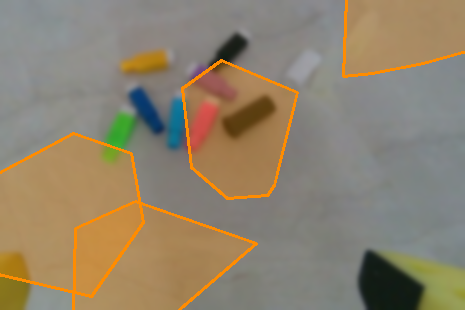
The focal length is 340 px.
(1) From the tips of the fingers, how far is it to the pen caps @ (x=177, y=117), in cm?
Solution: 15.2 centimetres
